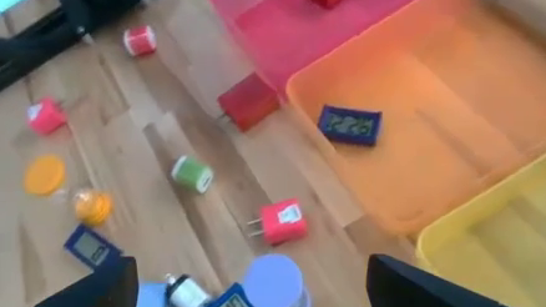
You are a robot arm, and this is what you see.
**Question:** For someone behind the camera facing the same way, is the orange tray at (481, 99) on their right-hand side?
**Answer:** Yes.

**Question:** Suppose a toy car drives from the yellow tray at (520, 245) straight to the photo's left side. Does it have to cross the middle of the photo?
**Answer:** Yes.

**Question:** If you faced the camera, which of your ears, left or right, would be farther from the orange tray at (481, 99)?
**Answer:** Right.

